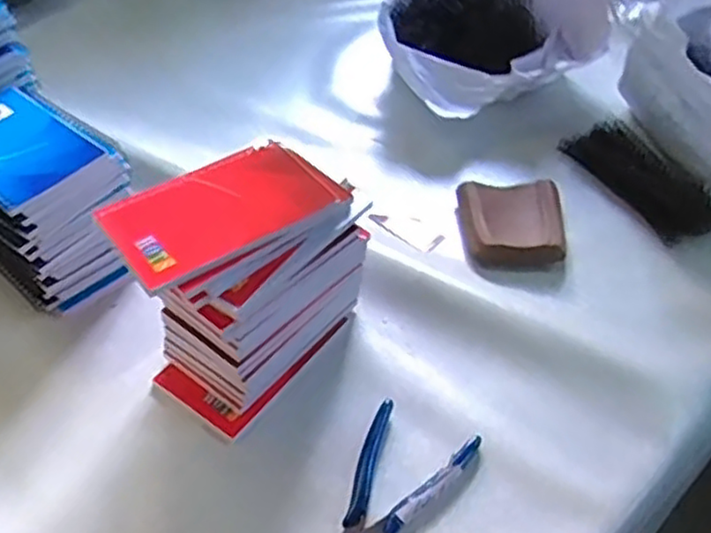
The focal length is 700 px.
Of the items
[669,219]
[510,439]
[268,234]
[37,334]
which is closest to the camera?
[268,234]

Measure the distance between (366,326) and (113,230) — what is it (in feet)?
0.697

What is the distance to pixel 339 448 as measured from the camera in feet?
1.563

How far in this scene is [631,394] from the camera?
0.502 meters

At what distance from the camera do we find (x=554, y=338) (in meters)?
0.530

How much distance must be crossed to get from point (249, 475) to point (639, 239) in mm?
387

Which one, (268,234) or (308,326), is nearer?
(268,234)

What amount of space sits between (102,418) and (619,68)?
0.611 meters

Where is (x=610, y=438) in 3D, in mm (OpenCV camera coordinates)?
(175, 118, 482)

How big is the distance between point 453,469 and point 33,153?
0.366m

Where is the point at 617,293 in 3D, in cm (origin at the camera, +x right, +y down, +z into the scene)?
(21.2, 2.2, 56.6)

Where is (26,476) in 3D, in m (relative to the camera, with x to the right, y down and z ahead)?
(-0.218, 0.139, 0.463)

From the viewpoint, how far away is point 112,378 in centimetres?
51.4

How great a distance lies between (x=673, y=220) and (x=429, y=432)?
12.08 inches

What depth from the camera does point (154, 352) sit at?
0.523 metres

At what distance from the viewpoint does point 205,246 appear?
1.368 ft

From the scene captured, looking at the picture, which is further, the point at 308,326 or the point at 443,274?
the point at 443,274

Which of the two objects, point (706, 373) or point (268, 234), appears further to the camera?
point (706, 373)

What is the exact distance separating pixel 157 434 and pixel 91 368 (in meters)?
0.085

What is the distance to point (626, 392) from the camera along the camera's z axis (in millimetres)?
503

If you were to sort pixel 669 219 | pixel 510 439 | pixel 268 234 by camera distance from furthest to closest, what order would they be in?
1. pixel 669 219
2. pixel 510 439
3. pixel 268 234

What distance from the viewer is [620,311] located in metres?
0.555

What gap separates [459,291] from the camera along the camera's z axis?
1.849 feet
